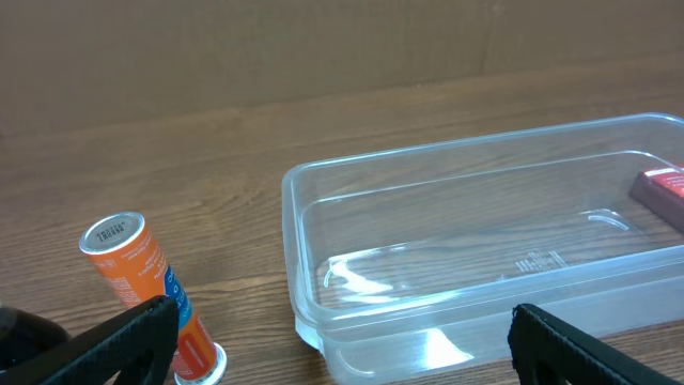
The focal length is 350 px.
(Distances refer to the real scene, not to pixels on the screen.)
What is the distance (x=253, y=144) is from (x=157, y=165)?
12.8cm

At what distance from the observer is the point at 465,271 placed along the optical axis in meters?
0.29

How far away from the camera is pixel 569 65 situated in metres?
0.64

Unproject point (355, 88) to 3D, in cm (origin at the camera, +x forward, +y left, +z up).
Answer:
(60.3, -2.0, 18.3)

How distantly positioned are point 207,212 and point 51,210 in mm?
191

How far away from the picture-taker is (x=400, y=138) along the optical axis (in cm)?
47.1

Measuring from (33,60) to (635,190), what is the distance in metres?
0.76

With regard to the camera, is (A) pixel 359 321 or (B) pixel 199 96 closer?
(A) pixel 359 321

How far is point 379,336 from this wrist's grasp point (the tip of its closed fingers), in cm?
9.2

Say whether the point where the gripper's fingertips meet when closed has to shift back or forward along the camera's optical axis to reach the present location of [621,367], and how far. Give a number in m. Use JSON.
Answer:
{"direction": "back", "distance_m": 0.034}

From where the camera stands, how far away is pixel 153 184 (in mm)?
424

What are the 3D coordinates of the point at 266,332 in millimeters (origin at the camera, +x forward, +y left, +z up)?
(261, 58, -104)

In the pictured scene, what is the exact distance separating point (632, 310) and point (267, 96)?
1.765ft

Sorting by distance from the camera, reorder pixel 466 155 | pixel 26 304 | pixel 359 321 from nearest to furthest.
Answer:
pixel 359 321
pixel 466 155
pixel 26 304

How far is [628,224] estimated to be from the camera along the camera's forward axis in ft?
1.05

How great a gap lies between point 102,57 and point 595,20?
81.1 cm

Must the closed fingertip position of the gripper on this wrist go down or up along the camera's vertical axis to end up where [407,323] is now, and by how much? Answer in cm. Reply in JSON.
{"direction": "down", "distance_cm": 3.0}

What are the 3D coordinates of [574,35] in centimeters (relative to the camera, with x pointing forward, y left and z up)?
(61.2, -41.1, 28.1)

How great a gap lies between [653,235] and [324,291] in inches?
11.73

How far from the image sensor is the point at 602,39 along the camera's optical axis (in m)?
0.62

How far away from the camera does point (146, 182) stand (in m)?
0.43

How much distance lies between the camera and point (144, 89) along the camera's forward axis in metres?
0.55

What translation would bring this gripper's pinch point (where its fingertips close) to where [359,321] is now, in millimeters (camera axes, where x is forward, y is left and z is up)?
(66, -8, -26)

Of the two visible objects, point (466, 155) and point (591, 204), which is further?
point (591, 204)

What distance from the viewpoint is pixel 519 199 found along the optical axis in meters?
0.31

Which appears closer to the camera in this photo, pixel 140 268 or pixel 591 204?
pixel 140 268

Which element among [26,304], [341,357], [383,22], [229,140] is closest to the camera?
[341,357]
